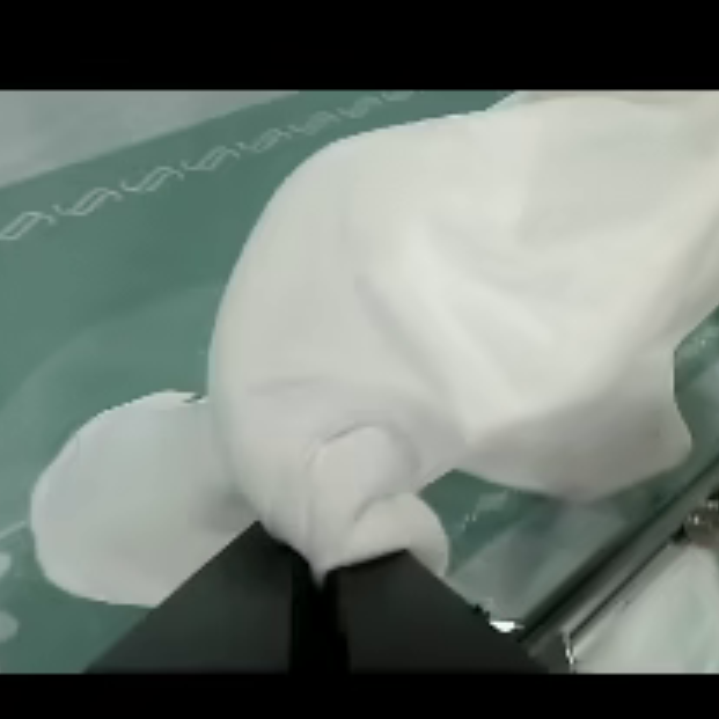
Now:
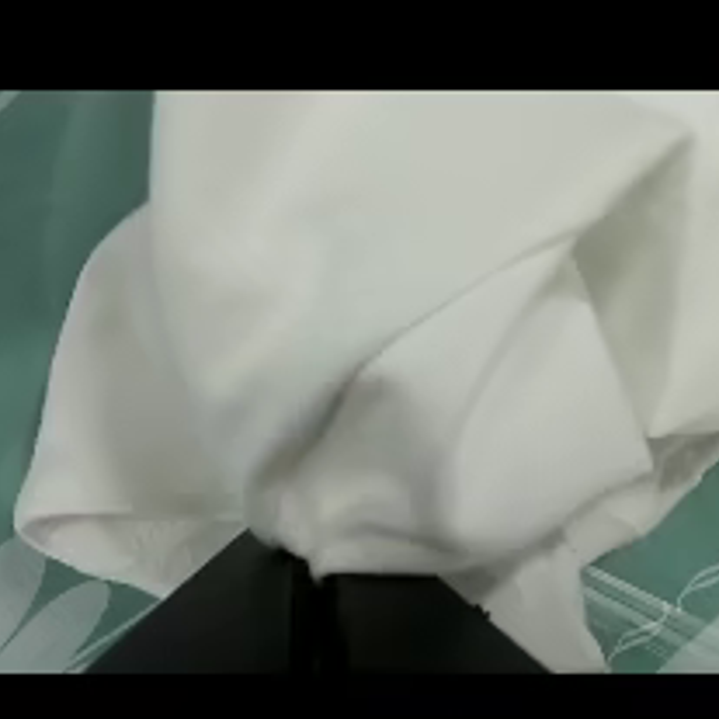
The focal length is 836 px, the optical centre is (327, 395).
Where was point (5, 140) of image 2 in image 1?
out of view
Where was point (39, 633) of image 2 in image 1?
out of view
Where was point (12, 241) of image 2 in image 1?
out of view
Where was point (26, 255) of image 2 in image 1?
out of view
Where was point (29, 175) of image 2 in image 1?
out of view
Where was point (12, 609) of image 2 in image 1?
out of view
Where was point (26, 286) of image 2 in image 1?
out of view
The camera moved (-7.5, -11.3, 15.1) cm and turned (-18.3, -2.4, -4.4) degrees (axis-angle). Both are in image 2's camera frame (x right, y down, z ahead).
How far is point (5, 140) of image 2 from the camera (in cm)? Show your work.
Match in image 1: out of view, so can't triangulate
Depth by eye: about 15.8 cm
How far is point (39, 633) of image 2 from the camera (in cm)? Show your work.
Match in image 1: out of view, so can't triangulate
Depth by eye: about 18.0 cm
